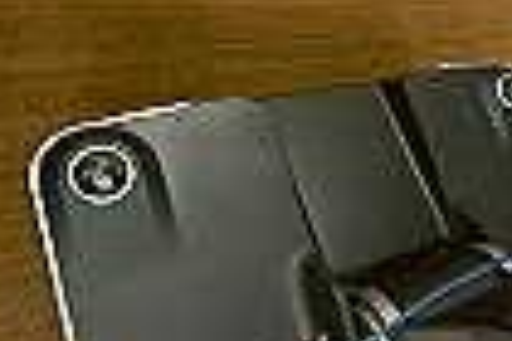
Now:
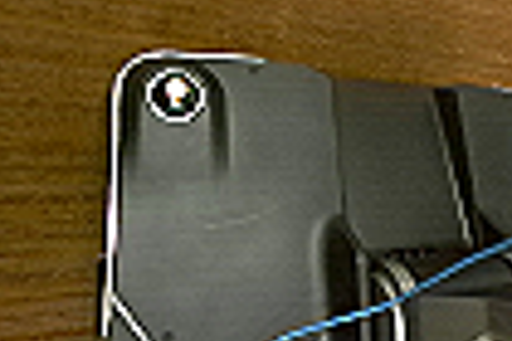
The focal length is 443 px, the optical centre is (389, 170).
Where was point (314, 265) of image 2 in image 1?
[294, 312]
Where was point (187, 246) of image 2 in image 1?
[155, 329]
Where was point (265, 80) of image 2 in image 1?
[195, 126]
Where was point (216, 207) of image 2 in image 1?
[176, 280]
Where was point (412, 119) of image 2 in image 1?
[364, 122]
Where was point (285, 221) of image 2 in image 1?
[253, 274]
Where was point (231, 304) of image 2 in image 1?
out of view
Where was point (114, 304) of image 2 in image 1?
out of view
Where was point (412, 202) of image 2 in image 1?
[381, 211]
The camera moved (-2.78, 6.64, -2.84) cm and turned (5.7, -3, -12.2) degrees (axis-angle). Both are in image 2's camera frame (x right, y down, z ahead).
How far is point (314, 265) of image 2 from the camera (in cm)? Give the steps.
Same point in image 1: (294, 312)
Lens distortion: small
Corrected for the turn = (294, 312) rotated by (-5.7, 3, 12.2) degrees = (282, 338)
Shift in y = 338 - 265 = 73 px
Pixels from centre = 338 - 170 = 168 px
Depth = (focal length · move down - pixels from centre · move ahead) / shift = (443 · 6.64 - 168 · (-2.84)) / 73 = (2941.52 - (-477.12)) / 73 = 3418.64 / 73 = 46.8 cm
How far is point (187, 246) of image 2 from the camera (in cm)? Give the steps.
Same point in image 1: (155, 329)
Lens distortion: small
Corrected for the turn = (155, 329) rotated by (-5.7, 3, 12.2) degrees = (143, 323)
Shift in y = 323 - 246 = 77 px
Pixels from centre = 323 - 170 = 153 px
Depth = (focal length · move down - pixels from centre · move ahead) / shift = (443 · 6.64 - 153 · (-2.84)) / 77 = (2941.52 - (-434.52)) / 77 = 3376.04 / 77 = 43.8 cm
